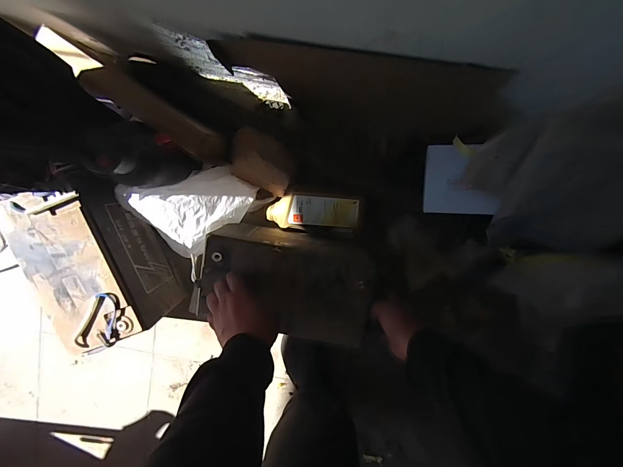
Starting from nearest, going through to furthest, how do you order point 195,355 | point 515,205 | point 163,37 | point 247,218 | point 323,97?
1. point 163,37
2. point 515,205
3. point 323,97
4. point 247,218
5. point 195,355

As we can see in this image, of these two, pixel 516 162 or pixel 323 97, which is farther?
pixel 323 97

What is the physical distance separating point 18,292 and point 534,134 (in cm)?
122.3

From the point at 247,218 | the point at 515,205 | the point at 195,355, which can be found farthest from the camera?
the point at 195,355

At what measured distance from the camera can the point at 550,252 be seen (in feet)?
2.040

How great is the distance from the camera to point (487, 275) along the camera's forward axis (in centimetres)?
72.6

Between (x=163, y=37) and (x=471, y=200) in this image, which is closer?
(x=163, y=37)

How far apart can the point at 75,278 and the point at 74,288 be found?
0.019m

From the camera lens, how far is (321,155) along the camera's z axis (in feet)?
2.353

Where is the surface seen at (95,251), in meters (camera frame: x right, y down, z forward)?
(-0.395, 0.033, 0.576)

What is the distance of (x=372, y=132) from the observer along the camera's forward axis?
692mm

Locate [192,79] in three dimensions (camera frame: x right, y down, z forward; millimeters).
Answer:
(-263, -338, 694)

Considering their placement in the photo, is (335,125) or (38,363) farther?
(38,363)

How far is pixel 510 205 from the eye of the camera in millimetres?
566

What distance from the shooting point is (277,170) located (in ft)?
2.176

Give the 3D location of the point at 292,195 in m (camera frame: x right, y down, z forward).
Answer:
(-0.042, -0.083, 0.684)

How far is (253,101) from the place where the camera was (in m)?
0.714

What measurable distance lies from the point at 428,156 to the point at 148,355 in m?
0.851

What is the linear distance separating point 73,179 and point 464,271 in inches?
32.77

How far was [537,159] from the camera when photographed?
51.0 centimetres

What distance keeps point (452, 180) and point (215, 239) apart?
455 mm

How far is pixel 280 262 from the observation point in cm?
56.8

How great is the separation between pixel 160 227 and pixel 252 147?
249 millimetres
